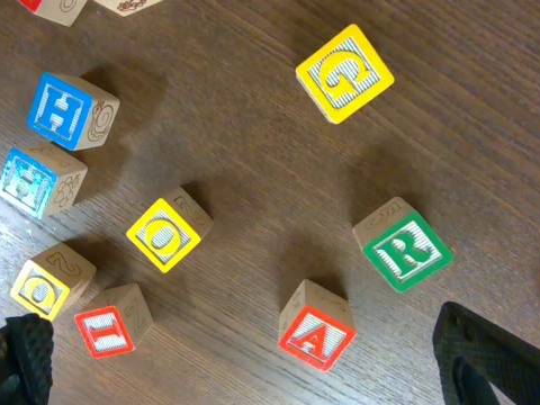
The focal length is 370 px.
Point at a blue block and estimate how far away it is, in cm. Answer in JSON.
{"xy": [63, 102], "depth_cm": 18.2}
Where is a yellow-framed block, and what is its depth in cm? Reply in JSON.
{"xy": [172, 223], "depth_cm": 18.7}
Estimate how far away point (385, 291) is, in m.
0.207
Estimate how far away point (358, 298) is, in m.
0.211
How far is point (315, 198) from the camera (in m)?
0.202
